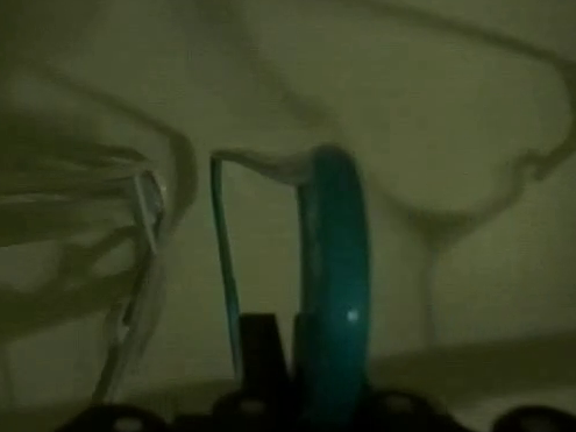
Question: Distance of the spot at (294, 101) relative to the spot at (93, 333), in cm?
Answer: Around 21.0 centimetres.

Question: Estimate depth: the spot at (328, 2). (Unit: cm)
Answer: Around 55.3 centimetres.

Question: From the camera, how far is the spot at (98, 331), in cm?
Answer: Around 58.5 centimetres.

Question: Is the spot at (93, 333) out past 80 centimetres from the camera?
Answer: No.

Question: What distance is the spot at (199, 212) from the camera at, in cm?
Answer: Around 57.1 centimetres.

